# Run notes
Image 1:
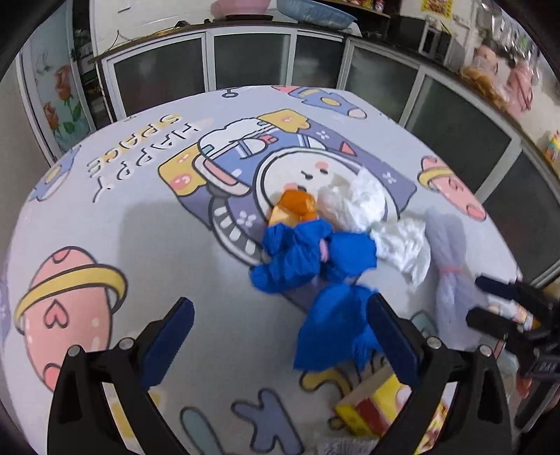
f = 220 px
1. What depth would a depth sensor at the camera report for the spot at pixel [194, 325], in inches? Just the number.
5.5
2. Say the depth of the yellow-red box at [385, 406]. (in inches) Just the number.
3.4
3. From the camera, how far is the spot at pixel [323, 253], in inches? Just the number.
5.8
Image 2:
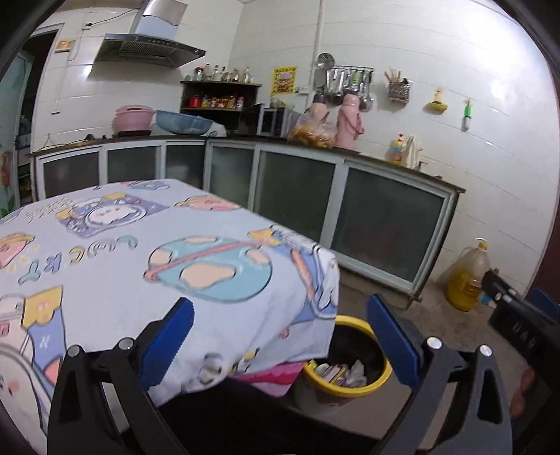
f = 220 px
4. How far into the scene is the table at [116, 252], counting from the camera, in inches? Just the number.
10.2
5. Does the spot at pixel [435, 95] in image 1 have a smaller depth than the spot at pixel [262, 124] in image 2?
Yes.
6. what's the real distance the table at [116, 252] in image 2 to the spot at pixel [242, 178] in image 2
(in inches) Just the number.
51.7
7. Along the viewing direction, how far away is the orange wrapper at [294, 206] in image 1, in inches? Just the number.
7.3
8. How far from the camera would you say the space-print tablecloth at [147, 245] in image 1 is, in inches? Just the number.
6.6
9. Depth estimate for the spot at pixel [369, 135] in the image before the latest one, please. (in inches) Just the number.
12.6
